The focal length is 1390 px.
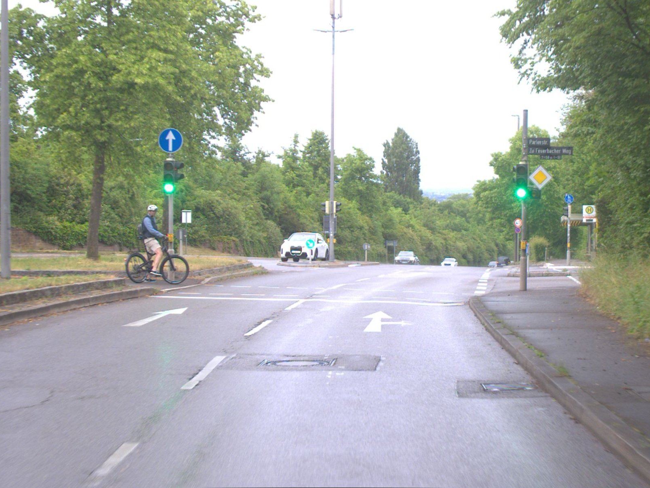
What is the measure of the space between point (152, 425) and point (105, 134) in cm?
2470

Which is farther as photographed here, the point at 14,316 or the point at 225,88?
the point at 225,88

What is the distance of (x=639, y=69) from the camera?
23.9m

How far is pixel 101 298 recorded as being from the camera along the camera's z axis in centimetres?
2436

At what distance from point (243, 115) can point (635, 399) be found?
32.7m

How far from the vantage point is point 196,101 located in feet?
117

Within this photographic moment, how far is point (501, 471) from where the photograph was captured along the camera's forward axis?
845 centimetres

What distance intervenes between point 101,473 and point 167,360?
6833 mm

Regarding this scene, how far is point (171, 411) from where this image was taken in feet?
36.0

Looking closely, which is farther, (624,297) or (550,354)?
(624,297)

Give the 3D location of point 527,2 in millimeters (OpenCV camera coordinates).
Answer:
(4114, -4871, 28294)

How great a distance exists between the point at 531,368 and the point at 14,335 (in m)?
6.93

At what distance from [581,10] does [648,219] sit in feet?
12.3

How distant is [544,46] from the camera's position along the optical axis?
26939 millimetres

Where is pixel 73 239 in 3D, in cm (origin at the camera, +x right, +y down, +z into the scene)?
(-1366, -25, 7548)

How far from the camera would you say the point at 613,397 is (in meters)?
11.0

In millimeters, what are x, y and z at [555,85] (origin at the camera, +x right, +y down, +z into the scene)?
(4977, -3406, 30101)

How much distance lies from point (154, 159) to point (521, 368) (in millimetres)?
24847

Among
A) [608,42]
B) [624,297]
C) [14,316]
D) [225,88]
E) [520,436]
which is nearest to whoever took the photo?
[520,436]

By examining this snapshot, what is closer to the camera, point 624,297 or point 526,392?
point 526,392

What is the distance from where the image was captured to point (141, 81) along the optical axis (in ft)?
110

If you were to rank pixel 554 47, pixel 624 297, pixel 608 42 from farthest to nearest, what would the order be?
pixel 554 47
pixel 608 42
pixel 624 297

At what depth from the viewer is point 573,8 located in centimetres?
2686
